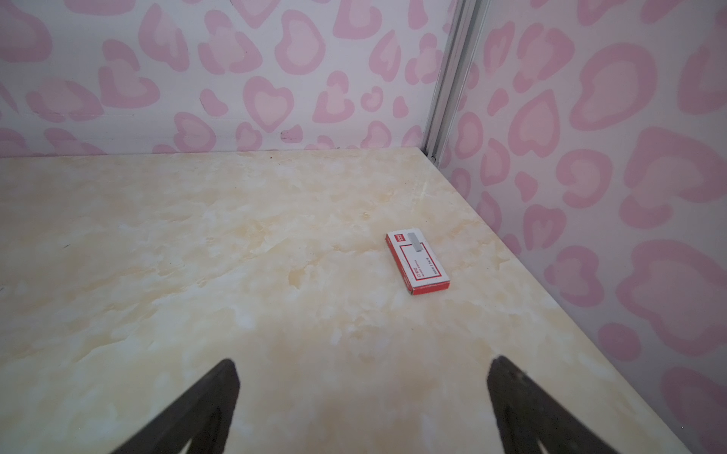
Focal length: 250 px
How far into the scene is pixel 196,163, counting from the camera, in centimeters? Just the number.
35.4
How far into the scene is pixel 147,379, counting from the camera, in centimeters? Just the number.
16.6
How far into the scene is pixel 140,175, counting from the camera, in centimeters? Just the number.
32.0
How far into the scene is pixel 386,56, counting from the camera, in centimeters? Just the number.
39.8
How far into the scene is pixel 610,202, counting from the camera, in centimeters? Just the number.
25.4
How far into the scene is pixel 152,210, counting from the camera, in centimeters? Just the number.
27.9
